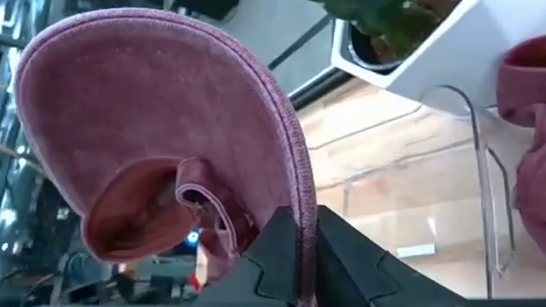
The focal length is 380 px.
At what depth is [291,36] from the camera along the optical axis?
2.618m

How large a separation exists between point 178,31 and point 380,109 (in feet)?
1.260

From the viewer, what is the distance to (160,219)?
17.8cm

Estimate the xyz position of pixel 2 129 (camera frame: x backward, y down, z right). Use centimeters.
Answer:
(-395.6, -24.9, -284.1)

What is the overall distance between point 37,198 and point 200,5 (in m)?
2.691

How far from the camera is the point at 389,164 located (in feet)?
1.443

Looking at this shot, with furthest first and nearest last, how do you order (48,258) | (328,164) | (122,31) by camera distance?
1. (48,258)
2. (328,164)
3. (122,31)

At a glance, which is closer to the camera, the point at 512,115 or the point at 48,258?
the point at 512,115

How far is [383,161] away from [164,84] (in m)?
0.352

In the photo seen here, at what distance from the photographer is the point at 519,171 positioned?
0.729ft

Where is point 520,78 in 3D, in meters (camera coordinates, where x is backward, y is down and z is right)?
(-0.228, -0.045, 0.150)

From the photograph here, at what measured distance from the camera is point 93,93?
150 millimetres

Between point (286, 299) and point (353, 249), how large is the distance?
22mm

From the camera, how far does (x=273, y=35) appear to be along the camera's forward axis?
2873mm

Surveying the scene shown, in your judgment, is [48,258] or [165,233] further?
[48,258]

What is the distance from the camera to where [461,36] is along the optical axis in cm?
22.9

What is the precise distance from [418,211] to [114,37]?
13.79 inches

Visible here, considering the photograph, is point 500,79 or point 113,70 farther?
point 500,79

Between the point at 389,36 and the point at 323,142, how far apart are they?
11.40 inches

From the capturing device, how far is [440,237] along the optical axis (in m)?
0.367

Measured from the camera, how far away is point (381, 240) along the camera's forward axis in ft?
1.405

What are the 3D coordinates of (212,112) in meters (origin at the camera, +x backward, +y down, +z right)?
(-0.141, -0.015, -0.022)

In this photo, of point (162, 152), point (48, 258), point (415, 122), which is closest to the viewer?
point (162, 152)
